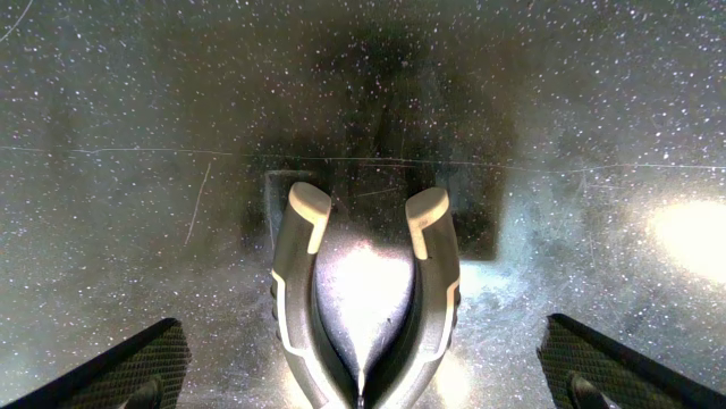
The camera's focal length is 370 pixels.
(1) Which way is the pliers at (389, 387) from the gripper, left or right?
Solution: right
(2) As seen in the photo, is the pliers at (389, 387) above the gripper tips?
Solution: no
